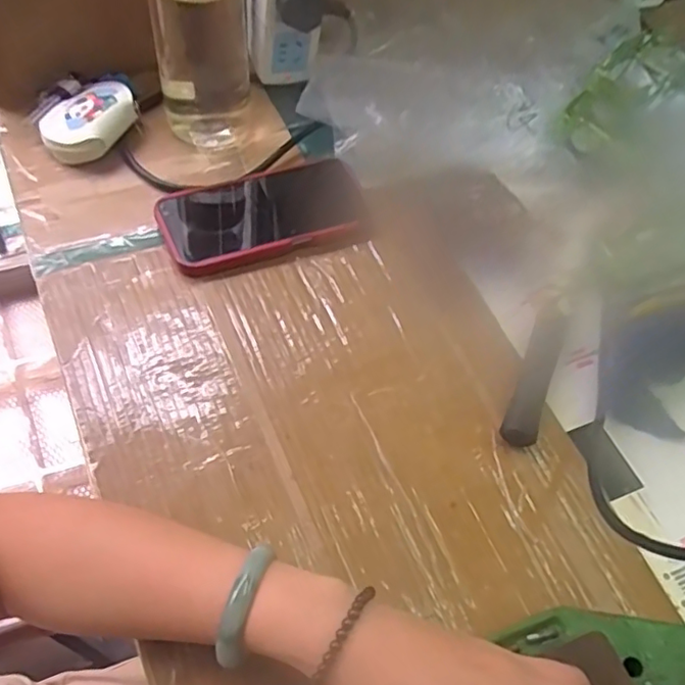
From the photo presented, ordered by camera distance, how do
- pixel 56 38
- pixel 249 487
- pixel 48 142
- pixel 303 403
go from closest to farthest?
1. pixel 249 487
2. pixel 303 403
3. pixel 48 142
4. pixel 56 38

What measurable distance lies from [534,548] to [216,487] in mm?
209

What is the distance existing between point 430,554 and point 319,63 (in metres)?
0.436

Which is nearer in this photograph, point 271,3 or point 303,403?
point 303,403

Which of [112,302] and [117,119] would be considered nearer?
[112,302]

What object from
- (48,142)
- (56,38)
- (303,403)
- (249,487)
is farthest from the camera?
(56,38)

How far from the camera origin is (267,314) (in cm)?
46.2

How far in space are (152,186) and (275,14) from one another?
17.2 centimetres

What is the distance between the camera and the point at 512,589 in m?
0.366

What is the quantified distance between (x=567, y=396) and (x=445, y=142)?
24.9cm

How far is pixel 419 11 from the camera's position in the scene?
0.608 m

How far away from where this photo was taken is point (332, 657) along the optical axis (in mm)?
250

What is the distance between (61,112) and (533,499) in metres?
0.479

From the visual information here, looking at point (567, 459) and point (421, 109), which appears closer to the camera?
point (567, 459)

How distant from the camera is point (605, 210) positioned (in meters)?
0.567

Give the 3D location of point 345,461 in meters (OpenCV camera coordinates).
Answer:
(0.002, 0.084, 0.403)

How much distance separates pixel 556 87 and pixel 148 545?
0.527m

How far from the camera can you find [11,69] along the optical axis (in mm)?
613

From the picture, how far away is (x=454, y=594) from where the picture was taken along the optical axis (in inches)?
14.17

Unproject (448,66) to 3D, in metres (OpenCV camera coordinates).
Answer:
(0.087, -0.222, 0.587)

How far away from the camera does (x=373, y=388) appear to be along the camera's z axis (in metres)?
0.438

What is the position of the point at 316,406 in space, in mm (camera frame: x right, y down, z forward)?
(-18, 49, 422)

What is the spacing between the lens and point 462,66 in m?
0.585
